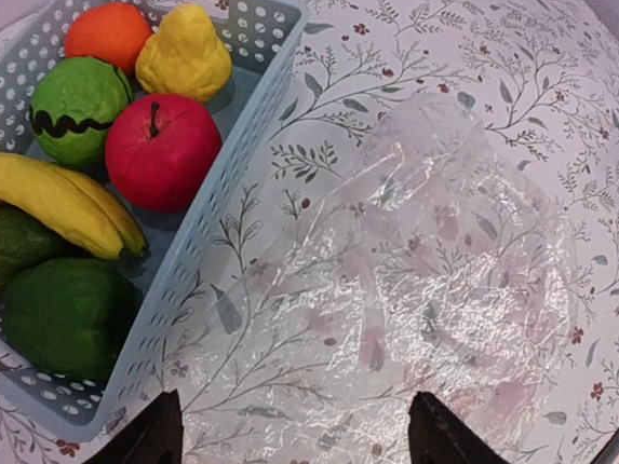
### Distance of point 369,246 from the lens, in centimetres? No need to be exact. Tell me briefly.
Seen from the camera, point 369,246 lies at a depth of 26 centimetres.

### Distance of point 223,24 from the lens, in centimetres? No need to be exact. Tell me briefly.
Seen from the camera, point 223,24 lies at a depth of 25 centimetres.

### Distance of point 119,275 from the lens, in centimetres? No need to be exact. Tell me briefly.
Seen from the camera, point 119,275 lies at a depth of 19 centimetres.

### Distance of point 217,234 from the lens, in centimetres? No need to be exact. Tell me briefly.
Seen from the camera, point 217,234 lies at a depth of 25 centimetres.

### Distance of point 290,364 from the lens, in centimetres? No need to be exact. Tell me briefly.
Seen from the camera, point 290,364 lies at a depth of 23 centimetres.

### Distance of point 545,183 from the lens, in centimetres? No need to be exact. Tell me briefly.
Seen from the camera, point 545,183 lies at a depth of 30 centimetres.

